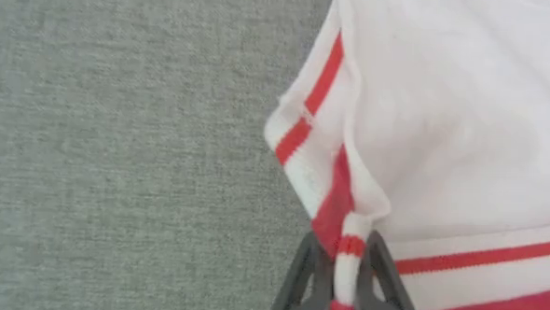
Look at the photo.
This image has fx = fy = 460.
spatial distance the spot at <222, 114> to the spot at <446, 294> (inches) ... 3.3
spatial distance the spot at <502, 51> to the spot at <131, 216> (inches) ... 4.7
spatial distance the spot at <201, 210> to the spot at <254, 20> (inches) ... 2.4
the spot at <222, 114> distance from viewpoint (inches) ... 5.5
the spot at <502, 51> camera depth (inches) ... 5.3
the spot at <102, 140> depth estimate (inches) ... 5.3
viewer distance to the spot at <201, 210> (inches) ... 5.2
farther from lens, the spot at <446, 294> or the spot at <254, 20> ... spot at <254, 20>
